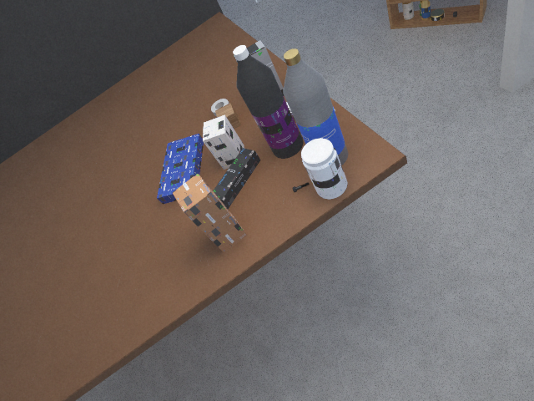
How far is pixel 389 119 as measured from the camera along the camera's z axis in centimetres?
224.3

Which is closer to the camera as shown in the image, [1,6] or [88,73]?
[1,6]

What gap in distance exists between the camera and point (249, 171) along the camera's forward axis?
1.041 meters

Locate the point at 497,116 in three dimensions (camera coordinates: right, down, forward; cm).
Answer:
(117.0, -42.5, 198.2)

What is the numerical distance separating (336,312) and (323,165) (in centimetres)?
109.4

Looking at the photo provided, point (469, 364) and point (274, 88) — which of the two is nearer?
point (274, 88)

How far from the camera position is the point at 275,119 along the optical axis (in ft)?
3.055

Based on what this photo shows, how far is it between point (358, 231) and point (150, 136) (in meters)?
1.089

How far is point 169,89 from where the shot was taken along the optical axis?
1.462 m

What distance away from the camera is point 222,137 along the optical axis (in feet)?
3.300

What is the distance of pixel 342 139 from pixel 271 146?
0.194 metres

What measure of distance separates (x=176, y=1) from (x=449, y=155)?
1.455 meters

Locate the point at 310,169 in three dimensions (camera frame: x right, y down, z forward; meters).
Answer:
(0.093, -0.066, 0.828)

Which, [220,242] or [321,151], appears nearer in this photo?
[321,151]

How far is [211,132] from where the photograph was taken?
3.334ft

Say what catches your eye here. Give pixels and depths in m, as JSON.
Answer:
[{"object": "bottle", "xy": [311, 104], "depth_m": 0.793}]

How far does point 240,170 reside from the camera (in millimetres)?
1018

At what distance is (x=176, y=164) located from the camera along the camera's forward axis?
3.762ft
